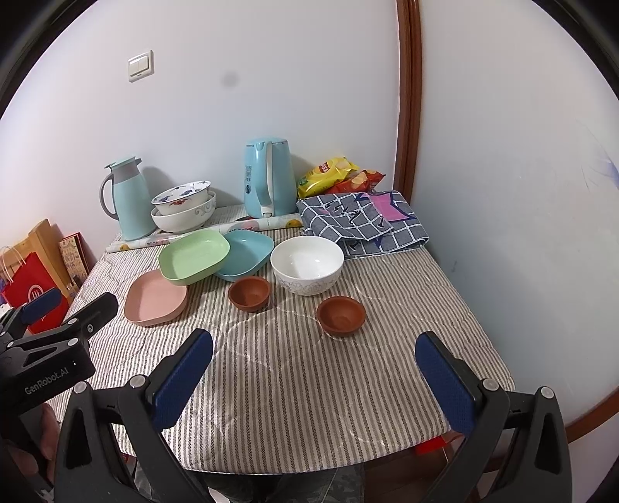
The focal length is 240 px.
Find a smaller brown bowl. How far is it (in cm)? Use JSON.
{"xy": [340, 317], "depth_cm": 36.7}
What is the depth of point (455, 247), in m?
0.564
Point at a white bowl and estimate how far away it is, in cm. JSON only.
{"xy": [306, 264], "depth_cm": 45.0}
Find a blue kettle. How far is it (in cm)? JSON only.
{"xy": [269, 177], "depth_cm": 53.4}
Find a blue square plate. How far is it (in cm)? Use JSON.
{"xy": [250, 248], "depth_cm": 51.1}
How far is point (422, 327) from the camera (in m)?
0.351
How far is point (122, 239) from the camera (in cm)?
58.4
